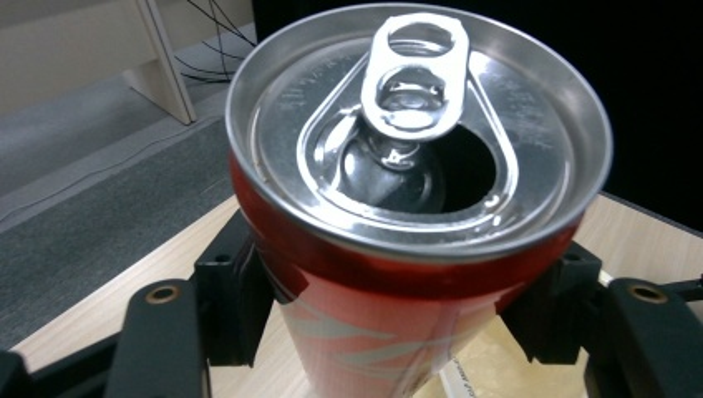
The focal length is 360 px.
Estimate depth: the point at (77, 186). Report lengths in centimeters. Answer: Maybe 137.7cm.
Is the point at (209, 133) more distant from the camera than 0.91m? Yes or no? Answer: yes
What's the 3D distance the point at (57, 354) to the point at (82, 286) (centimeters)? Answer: Best guess: 94.5cm.
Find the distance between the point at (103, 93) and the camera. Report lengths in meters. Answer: The point at (103, 93) sits about 1.817m away.
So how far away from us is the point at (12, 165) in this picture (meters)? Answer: Approximately 1.457m.
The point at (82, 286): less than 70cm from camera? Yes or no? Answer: no
